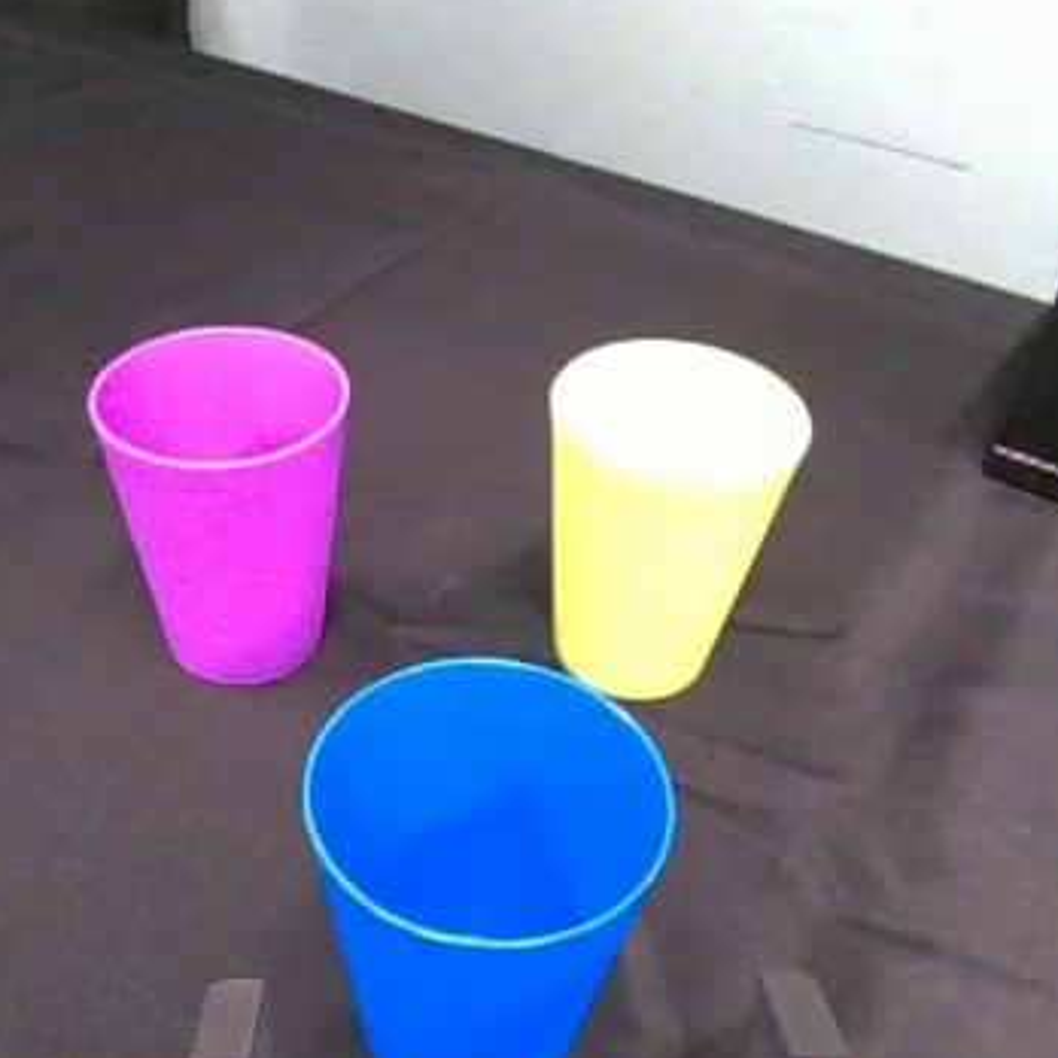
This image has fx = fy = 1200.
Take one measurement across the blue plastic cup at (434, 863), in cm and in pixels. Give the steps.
Physical size ≈ 5.9 cm
Edges: (302, 796), (614, 955)
Size in the image = sqrt((614 - 302)^2 + (955 - 796)^2) = 350 px
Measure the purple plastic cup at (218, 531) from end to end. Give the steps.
Physical size ≈ 9.6 cm
Edges: (218, 326), (218, 682)
Size in the image = 682 - 326 = 356 px
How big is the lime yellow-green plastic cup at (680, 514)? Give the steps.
Physical size ≈ 9.5 cm
Edges: (678, 341), (683, 691)
Size in the image = sqrt((683 - 678)^2 + (691 - 341)^2) = 350 px
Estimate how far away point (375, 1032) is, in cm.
23.4
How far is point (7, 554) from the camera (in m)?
0.374
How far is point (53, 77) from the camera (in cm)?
68.4
